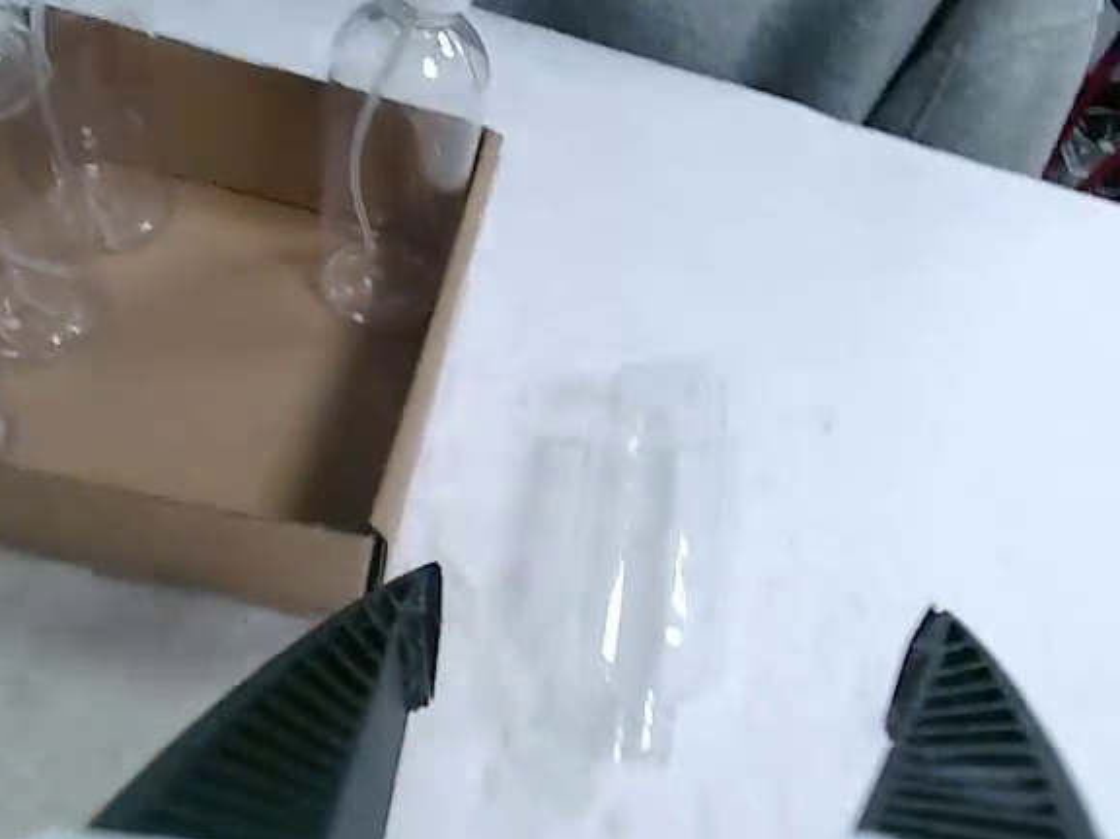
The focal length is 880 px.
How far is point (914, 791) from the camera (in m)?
0.09
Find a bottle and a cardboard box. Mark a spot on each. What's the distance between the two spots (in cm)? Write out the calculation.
Bottle: at (408, 76), depth ≈ 23.9 cm
Cardboard box: at (226, 442), depth ≈ 25.8 cm
Gap across the image ≈ 11.3 cm
Depth gap = 25.8 - 23.9 = 1.9 cm
Straight-line distance = √(gap across the image² + depth gap²) = √(11.3² + 1.9²) = 11.5 cm
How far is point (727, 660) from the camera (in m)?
0.25
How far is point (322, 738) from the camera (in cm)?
9.5
